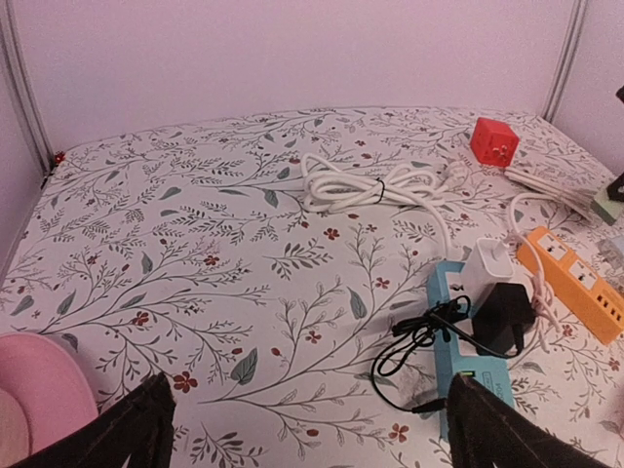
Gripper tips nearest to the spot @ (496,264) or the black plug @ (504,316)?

The black plug.

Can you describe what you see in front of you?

I see a table with a floral-patterned cover holding bundled white and black cables, a light blue strip and an orange strip with plugs or blocks on them, a red cube, and part of a pink round object at the left, with dark gripper fingers at the bottom edge.

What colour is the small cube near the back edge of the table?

Red

